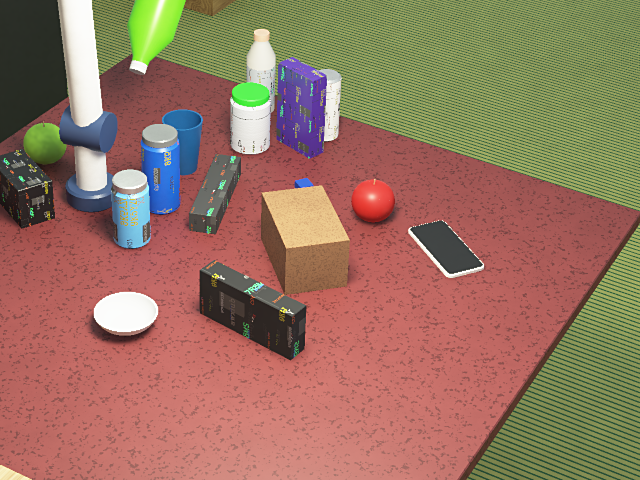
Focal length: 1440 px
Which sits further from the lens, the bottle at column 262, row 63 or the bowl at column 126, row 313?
The bottle.
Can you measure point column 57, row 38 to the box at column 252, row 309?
7 feet.
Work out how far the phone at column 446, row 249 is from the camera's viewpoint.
8 feet.
